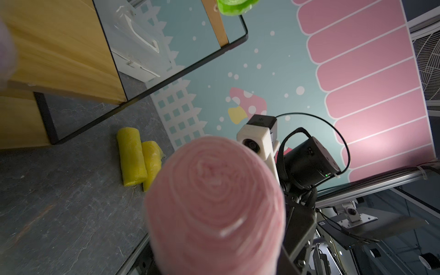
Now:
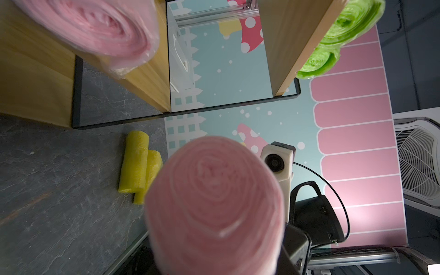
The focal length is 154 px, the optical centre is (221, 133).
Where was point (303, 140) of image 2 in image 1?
[301, 83]
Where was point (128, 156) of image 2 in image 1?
[122, 154]
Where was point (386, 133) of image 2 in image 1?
[399, 44]
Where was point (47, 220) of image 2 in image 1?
[61, 225]
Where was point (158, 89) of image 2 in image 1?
[98, 82]
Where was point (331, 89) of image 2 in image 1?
[324, 12]
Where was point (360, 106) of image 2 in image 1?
[363, 21]
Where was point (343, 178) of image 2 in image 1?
[352, 111]
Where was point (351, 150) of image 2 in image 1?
[359, 77]
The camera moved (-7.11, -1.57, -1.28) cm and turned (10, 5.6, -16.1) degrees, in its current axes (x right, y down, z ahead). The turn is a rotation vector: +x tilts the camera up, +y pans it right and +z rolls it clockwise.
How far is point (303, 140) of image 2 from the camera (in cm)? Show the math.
Same point in image 1: (301, 83)
Lens distortion: small
With the camera's turn undone = (301, 83) rotated by (-10, -5.6, 16.1) degrees = (287, 133)
Parallax in x = 287 − 303 = -16 px
Pixels from centre = 287 − 221 = 66 px
Depth = (focal length × move right − pixels from centre × move ahead) ÷ parallax = (154 × (-7.11) − 66 × (-1.28)) ÷ (-16) = (-1094.94 − (-84.48)) ÷ (-16) = -1010.46 ÷ (-16) = 63.2 cm
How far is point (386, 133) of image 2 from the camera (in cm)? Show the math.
Same point in image 1: (399, 44)
Lens distortion: small, but non-square pixels can throw off triangulation
Depth by eye ≈ 61.2 cm
